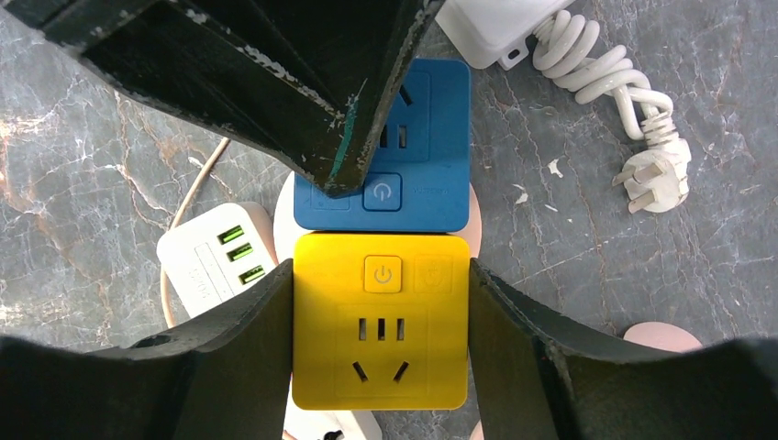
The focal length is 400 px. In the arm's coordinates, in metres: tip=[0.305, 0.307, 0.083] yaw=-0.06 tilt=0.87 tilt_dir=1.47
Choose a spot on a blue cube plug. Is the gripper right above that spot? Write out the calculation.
Blue cube plug: at (412, 199)
Where the gripper would land: (382, 265)
Offset right in the picture ≈ 0.010 m
Offset up in the picture ≈ 0.025 m
Picture right, in the arm's axes = (cos(yaw), sin(yaw)) = (cos(-0.06), sin(-0.06)) = (0.998, -0.060)
Picture up, in the arm's axes = (-sin(yaw), cos(yaw)) = (0.060, 0.998)
Move = offset right · picture right + offset up · picture up = 0.010 · (0.998, -0.060) + 0.025 · (0.060, 0.998) = (0.011, 0.024) m
Goal = tip + move = (0.305, 0.307) + (0.011, 0.024) = (0.316, 0.331) m
Distance to move = √(0.011² + 0.024²) = 0.026 m
Lined up (within 0.02 m)? 0.026 ≥ 0.02, so no
